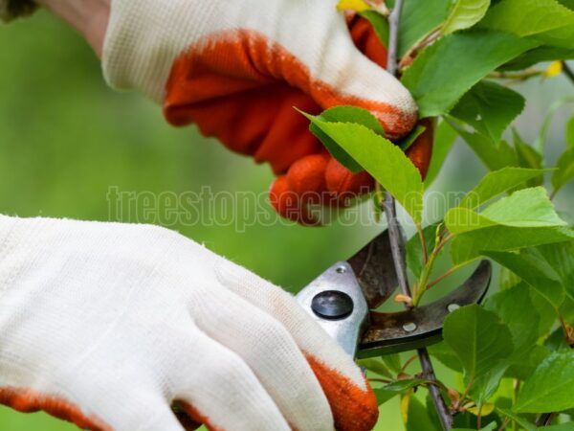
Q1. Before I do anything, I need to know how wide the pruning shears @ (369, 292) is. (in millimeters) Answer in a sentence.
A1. The estimated width of the pruning shears @ (369, 292) is 52 millimeters.

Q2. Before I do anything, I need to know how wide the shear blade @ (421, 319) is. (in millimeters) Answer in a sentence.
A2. The estimated width of the shear blade @ (421, 319) is 16 millimeters.

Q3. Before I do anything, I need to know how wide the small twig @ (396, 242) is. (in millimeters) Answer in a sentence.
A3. The estimated width of the small twig @ (396, 242) is 5 millimeters.

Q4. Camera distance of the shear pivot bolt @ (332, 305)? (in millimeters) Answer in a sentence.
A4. The camera sees the shear pivot bolt @ (332, 305) at a depth of 568 millimeters.

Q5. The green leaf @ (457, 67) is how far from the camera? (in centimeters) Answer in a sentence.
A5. The distance from the camera to the green leaf @ (457, 67) is 55.9 centimeters.

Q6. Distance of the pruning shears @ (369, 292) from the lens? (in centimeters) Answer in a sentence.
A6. The camera sees the pruning shears @ (369, 292) at a depth of 59.1 centimeters.

